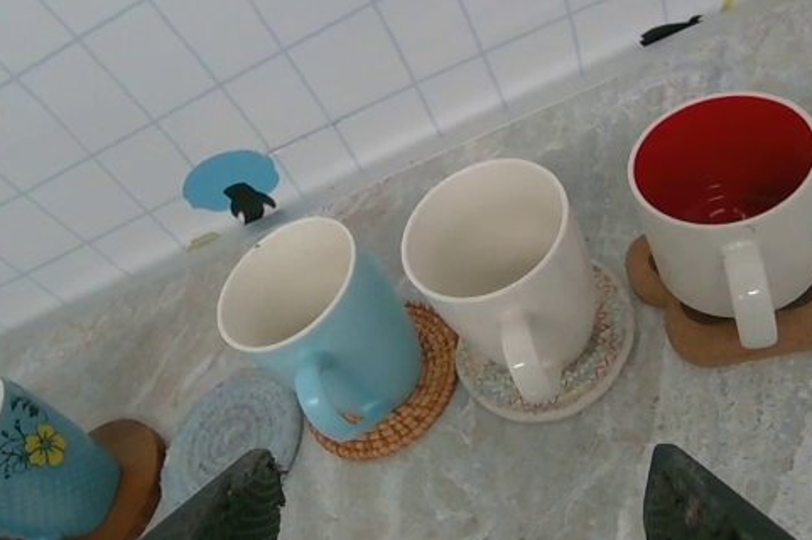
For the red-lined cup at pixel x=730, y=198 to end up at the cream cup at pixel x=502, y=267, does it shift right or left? left
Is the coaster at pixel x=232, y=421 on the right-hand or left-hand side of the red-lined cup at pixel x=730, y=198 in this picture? left
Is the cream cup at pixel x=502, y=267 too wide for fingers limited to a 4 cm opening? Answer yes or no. Yes
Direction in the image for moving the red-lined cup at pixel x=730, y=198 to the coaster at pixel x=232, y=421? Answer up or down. down
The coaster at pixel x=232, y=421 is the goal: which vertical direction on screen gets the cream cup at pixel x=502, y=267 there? down
